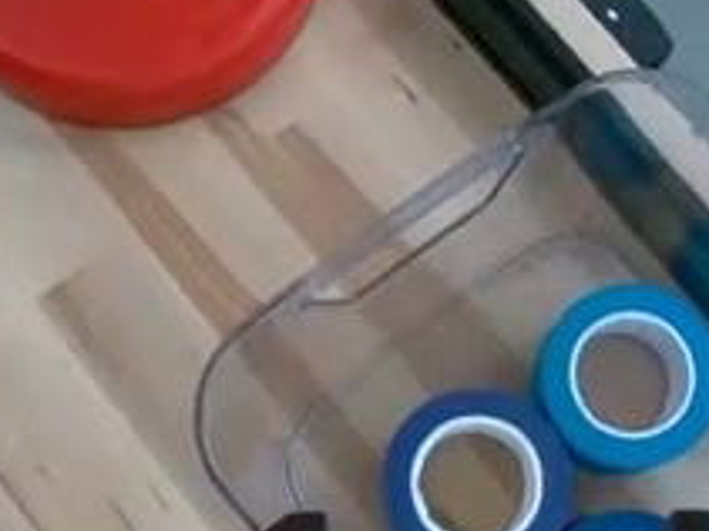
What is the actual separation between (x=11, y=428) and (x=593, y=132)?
22.9 centimetres

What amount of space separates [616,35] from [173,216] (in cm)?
18.2

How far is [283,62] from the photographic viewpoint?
0.415 metres

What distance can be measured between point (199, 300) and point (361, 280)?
0.190 ft

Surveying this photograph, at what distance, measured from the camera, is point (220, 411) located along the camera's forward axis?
0.380 metres

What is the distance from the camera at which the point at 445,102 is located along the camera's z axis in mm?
410

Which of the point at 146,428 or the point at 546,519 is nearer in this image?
the point at 546,519

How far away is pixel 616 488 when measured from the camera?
36.9cm

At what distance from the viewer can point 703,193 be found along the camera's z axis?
0.376 m

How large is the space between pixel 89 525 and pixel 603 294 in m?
0.191

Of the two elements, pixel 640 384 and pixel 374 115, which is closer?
pixel 640 384

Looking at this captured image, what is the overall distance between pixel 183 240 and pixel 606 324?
153 mm

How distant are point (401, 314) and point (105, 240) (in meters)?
0.109

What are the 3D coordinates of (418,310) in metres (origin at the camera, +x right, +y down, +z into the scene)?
(0.023, 0.017, 0.389)

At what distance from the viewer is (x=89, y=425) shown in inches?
14.92

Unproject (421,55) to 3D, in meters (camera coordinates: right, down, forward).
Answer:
(0.026, -0.078, 0.415)

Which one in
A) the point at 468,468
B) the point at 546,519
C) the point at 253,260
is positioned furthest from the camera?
the point at 253,260

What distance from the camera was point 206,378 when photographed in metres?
0.368

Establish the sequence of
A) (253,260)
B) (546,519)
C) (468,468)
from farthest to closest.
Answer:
(253,260), (468,468), (546,519)

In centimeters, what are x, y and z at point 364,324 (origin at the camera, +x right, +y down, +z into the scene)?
(0.4, 2.2, 38.8)

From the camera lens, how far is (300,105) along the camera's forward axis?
16.16 inches

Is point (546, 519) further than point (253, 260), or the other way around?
point (253, 260)

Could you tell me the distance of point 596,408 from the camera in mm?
363
